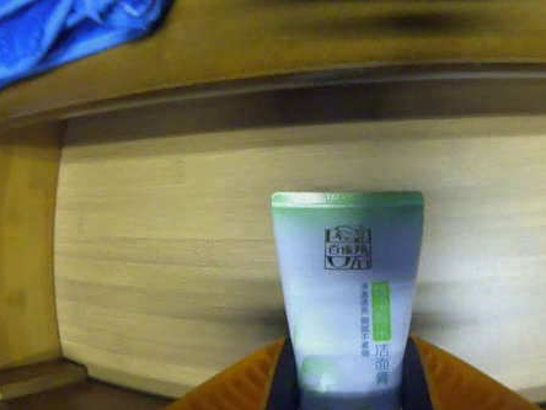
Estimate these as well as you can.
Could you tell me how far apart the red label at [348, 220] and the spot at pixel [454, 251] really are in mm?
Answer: no red label visible
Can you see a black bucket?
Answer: no
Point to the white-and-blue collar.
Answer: no white-and-blue collar in view
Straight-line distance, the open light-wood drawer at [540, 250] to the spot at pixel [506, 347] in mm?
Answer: approximately 67 mm
